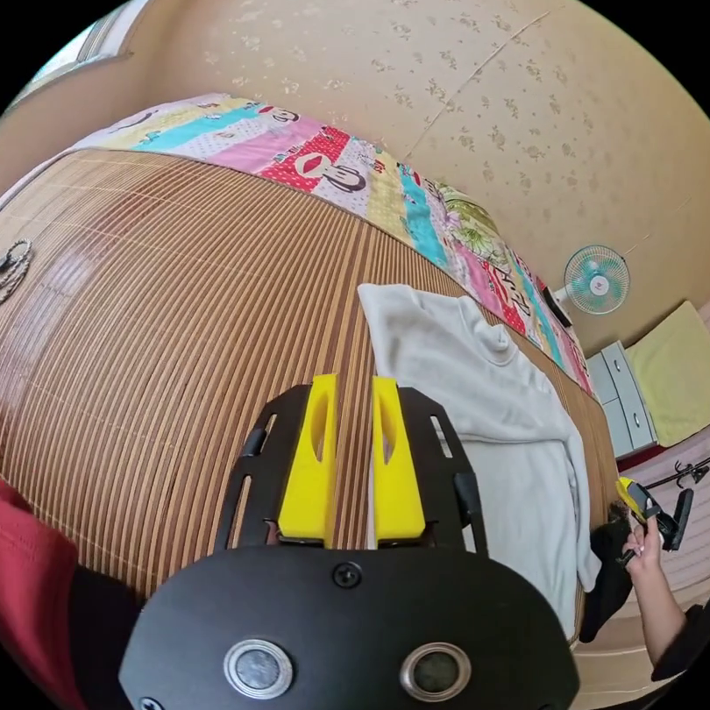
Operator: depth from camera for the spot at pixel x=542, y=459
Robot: 14.1 inches
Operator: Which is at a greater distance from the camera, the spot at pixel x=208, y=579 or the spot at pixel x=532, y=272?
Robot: the spot at pixel x=532, y=272
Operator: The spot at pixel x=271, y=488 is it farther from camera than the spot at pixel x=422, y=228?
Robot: no
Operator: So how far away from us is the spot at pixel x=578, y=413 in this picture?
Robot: 24.7 inches
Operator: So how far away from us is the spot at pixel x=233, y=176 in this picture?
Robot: 13.8 inches
